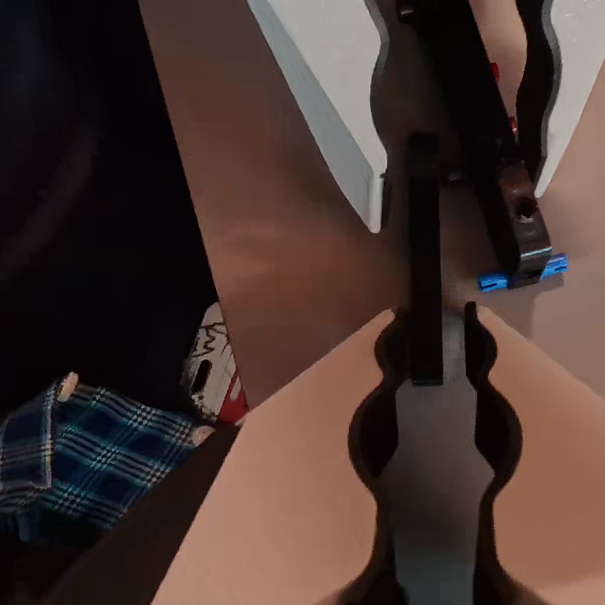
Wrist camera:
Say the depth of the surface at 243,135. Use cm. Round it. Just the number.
18

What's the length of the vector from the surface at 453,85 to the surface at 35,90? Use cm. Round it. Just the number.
12

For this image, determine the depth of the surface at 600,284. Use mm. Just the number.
147

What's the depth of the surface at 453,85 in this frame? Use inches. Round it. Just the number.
7

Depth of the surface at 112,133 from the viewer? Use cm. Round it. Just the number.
21

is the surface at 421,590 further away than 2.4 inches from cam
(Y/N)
Y

